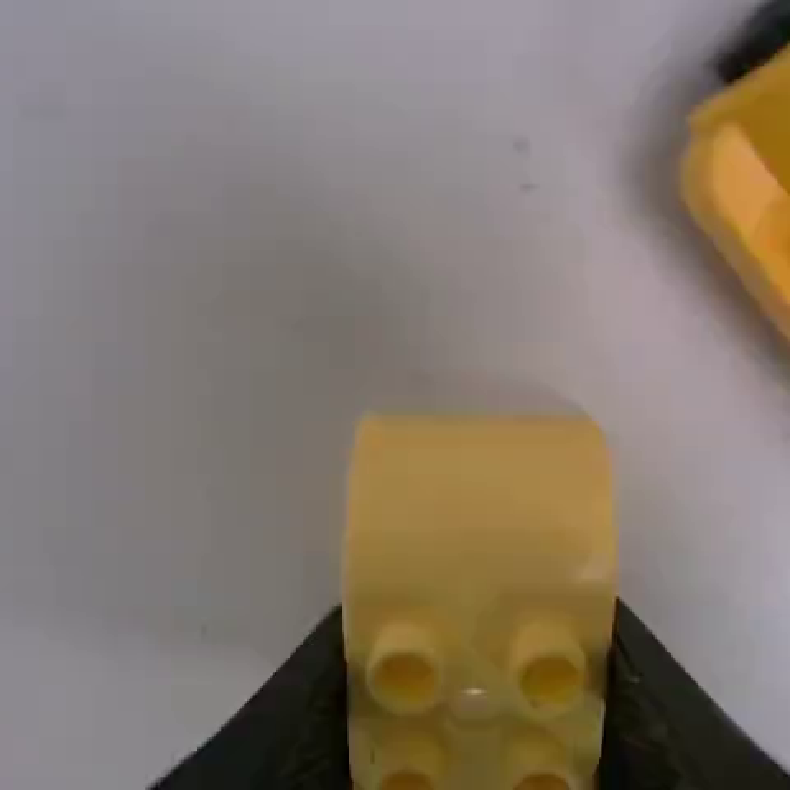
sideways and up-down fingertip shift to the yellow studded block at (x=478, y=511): Left 0 mm / up 30 mm
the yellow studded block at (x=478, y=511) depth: 71 mm
